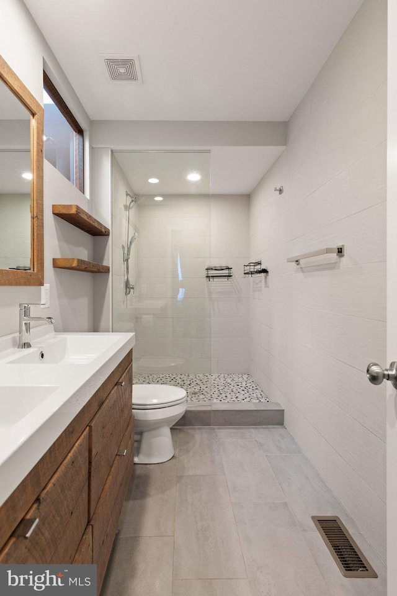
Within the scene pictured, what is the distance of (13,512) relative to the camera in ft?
1.97

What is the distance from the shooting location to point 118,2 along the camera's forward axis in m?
1.69

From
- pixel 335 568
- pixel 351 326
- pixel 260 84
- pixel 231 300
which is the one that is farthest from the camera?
pixel 231 300

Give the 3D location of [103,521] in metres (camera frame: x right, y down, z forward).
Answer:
(-0.34, 0.79, 1.23)

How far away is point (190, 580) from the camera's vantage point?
1.38m

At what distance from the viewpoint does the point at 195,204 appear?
2971 millimetres

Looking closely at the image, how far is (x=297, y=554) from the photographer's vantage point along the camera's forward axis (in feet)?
4.96

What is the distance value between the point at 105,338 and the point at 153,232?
1.27m

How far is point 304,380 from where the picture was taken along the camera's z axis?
2457mm

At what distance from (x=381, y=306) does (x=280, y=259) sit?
166cm

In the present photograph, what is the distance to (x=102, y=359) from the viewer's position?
127cm

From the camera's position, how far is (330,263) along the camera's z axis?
6.55 ft

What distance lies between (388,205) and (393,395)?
46cm

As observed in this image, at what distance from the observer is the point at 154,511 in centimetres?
182

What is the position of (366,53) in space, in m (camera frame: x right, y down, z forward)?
(0.78, -1.14, 1.63)

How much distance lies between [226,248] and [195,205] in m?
1.58

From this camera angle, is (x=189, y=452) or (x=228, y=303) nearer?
(x=189, y=452)

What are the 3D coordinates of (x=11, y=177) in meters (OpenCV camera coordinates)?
(-0.83, -0.54, 1.55)

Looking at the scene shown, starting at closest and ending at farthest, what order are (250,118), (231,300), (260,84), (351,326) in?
(351,326)
(260,84)
(250,118)
(231,300)

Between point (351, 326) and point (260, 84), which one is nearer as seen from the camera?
point (351, 326)

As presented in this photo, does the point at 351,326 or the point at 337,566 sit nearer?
the point at 337,566

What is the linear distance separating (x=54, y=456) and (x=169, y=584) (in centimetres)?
96

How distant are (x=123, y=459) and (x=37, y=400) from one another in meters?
0.89
